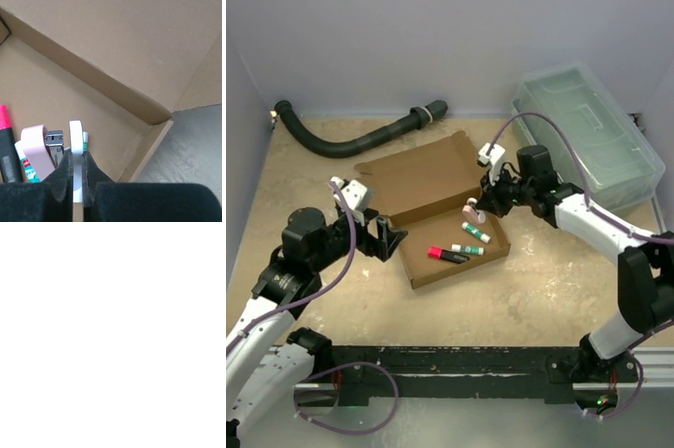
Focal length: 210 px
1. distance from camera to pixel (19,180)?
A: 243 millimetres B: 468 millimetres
A
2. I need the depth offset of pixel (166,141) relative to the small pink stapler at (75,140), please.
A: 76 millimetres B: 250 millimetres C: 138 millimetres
C
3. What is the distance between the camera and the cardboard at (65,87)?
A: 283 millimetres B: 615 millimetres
A
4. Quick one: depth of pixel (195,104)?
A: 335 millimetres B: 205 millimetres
B
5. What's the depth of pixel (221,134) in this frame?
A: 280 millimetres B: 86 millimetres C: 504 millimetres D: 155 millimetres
A
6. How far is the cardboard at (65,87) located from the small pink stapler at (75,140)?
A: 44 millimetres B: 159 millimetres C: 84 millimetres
B
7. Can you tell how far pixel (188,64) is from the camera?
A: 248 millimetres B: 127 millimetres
A
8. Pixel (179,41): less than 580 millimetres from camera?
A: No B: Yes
B
